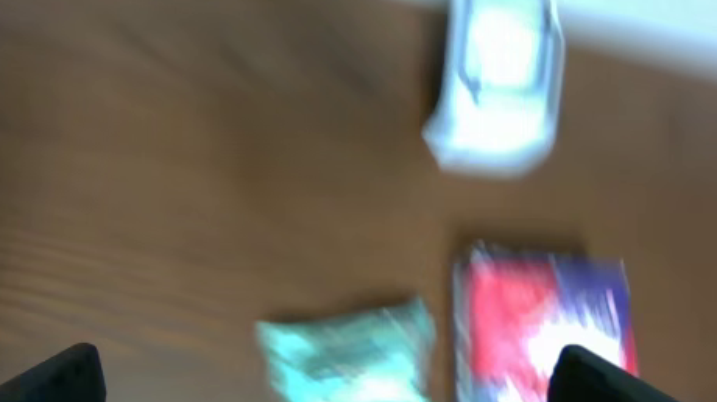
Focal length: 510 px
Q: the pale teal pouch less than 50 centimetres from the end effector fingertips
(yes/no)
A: yes
